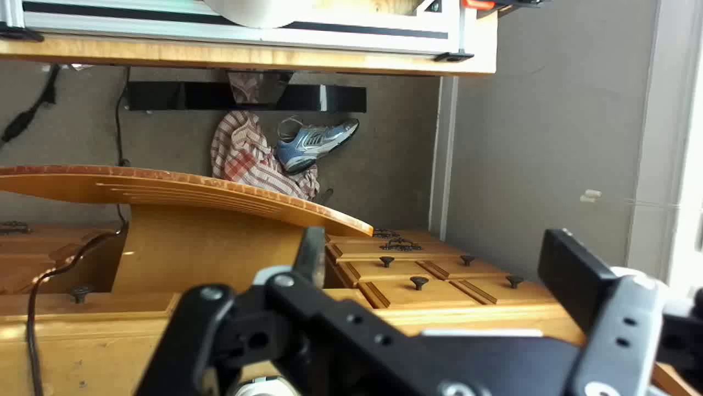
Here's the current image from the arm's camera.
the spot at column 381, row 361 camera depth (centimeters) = 7.8
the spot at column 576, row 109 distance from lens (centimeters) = 78.1
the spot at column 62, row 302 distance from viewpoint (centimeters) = 51.8
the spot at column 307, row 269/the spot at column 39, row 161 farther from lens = spot at column 39, row 161
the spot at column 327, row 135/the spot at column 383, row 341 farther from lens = spot at column 327, row 135
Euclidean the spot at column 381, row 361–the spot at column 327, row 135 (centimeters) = 118.8
